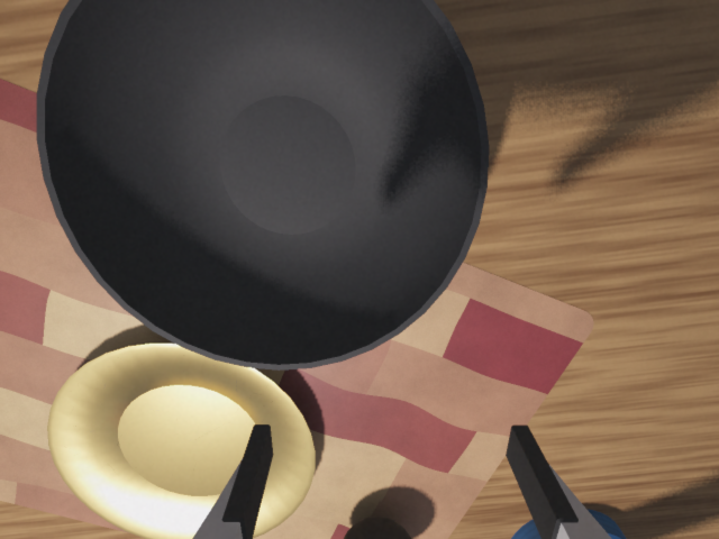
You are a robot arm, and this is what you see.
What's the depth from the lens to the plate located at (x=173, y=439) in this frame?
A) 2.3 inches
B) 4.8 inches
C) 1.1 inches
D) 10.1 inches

D

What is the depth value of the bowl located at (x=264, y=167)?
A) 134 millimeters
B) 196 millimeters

B

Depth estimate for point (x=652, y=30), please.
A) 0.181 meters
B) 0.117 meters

A

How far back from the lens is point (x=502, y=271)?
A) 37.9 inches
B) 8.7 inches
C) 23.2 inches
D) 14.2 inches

B

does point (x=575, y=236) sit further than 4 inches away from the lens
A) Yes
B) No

A

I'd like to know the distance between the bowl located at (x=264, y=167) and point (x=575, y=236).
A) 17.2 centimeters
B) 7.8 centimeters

A

